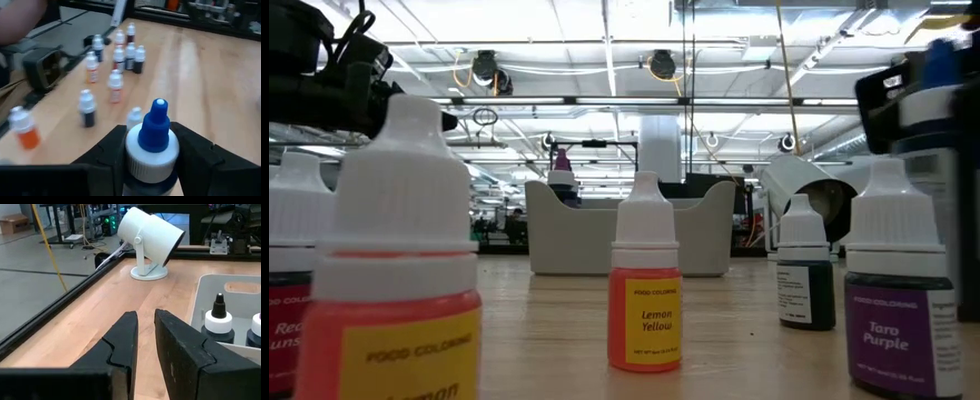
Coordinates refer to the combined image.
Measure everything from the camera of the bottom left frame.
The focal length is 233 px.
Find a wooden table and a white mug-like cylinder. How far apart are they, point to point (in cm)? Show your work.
Wooden table: at (107, 312), depth ~ 48.2 cm
White mug-like cylinder: at (149, 240), depth ~ 58.1 cm
Gap across the image ~ 19.1 cm
Depth gap = 58.1 - 48.2 = 9.9 cm
Total distance = sqrt(gap across the image**2 + depth gap**2) = sqrt(19.1**2 + 9.9**2) = 21.5 cm
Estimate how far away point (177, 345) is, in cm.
7.3
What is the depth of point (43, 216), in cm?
508.9
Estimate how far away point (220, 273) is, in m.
0.628
